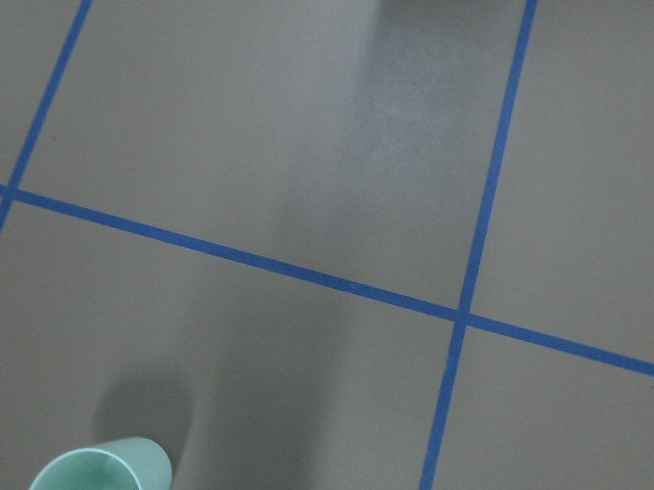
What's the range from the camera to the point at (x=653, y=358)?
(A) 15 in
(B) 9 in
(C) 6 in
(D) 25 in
(A)
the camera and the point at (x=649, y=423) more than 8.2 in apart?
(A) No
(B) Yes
(B)
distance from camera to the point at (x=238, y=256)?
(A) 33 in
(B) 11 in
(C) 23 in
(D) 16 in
(D)
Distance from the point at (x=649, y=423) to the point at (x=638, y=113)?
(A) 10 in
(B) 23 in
(A)
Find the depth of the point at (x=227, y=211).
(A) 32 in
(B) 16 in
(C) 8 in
(B)
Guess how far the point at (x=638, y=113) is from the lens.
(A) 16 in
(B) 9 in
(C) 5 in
(A)
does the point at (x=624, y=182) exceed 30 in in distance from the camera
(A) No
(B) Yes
(A)
